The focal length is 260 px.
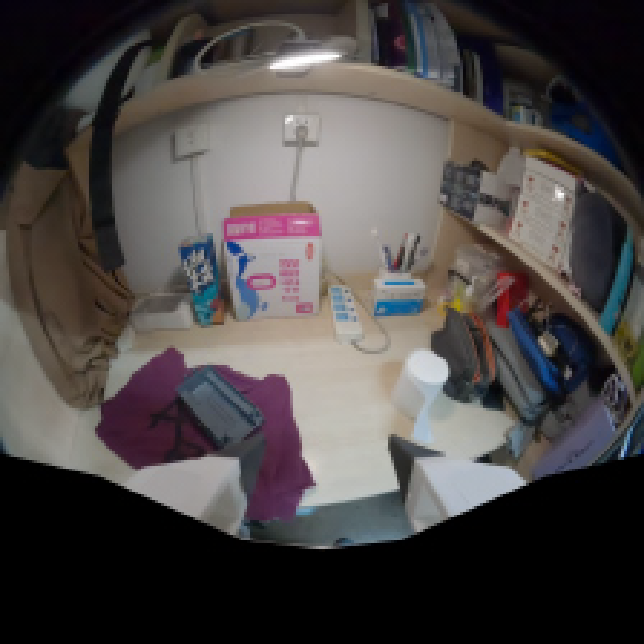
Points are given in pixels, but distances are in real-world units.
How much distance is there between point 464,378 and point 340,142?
63.4 centimetres

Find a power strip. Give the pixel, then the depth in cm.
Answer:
(346, 311), 63.9 cm

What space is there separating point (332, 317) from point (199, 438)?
1.448 ft

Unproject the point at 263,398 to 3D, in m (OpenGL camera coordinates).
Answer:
(-0.109, -0.138, -0.444)

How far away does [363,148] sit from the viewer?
1.771 ft

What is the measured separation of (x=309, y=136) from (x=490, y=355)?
2.172ft

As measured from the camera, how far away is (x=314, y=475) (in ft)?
1.16

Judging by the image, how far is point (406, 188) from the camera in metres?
0.62

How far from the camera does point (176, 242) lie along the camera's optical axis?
63.6 centimetres

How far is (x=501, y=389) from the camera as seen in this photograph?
468mm

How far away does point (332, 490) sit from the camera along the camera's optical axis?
0.33m

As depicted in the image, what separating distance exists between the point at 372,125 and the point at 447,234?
1.300 feet

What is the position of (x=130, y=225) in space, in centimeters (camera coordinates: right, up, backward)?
(-59.1, 30.3, -55.7)

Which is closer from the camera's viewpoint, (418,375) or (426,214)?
(418,375)

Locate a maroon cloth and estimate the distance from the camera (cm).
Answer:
[145, 409], 39.7 cm

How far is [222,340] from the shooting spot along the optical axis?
0.59 m

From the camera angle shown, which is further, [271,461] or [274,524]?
[274,524]

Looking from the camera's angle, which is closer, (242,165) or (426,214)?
(242,165)

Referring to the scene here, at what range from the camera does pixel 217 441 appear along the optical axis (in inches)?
14.07

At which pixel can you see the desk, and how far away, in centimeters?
(346, 395), 48.1 centimeters

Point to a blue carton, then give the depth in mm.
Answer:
(202, 280), 539 mm
